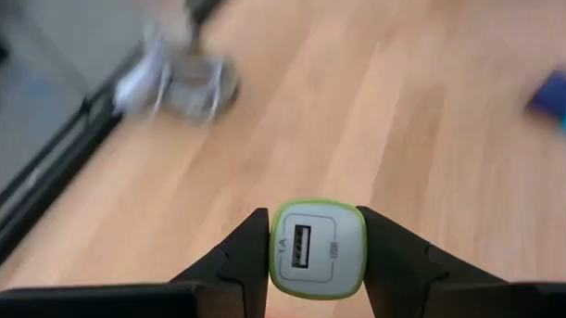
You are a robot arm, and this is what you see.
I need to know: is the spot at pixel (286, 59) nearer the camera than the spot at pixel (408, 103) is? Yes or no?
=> no
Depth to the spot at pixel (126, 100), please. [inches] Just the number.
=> 13.3
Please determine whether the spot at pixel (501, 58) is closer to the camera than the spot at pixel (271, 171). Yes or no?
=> no
